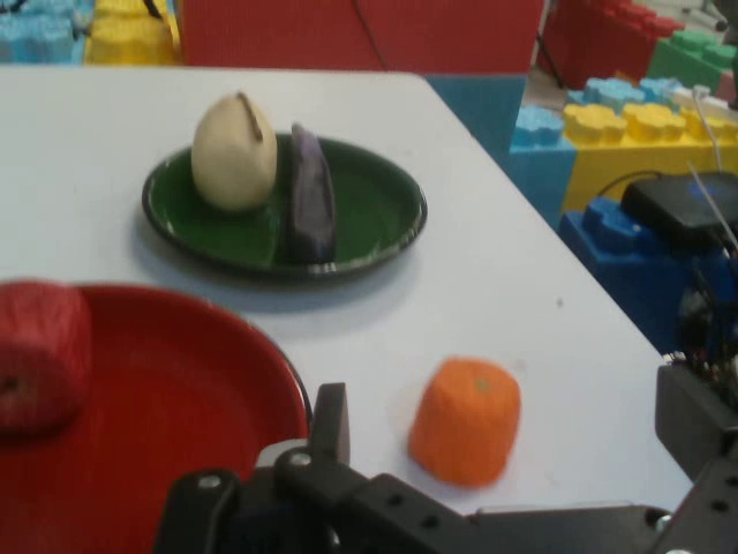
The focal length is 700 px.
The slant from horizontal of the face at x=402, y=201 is 52°.
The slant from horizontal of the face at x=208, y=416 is 10°.
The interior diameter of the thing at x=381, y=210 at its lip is 205mm.
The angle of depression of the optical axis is 35°.
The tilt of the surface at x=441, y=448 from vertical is 10°.
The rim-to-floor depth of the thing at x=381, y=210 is 31mm.
